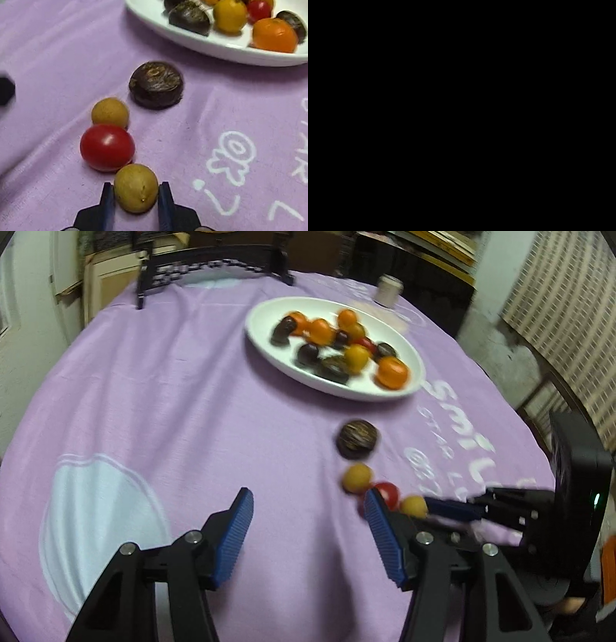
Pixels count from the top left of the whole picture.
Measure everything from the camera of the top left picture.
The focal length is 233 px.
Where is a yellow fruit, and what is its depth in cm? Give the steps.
Location: (110, 112)
Edge pixels: (92, 108), (129, 114)
Size in pixels = sqrt((129 - 92)^2 + (114 - 108)^2) = 37 px
Actual size ≈ 2.5 cm
Distance from the camera = focal length * actual size / size in pixels = 233 * 2.5 / 37 = 15.7 cm
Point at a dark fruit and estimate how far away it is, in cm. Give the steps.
Location: (156, 85)
Edge pixels: (128, 85), (183, 85)
Size in pixels = 183 - 128 = 55 px
Actual size ≈ 4.0 cm
Distance from the camera = focal length * actual size / size in pixels = 233 * 4.0 / 55 = 16.9 cm
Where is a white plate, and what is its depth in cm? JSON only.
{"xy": [232, 51], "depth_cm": 15.8}
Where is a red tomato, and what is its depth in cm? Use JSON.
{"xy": [107, 148], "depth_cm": 12.8}
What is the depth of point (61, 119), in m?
0.170
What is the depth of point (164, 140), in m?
0.153
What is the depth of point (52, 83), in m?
0.196
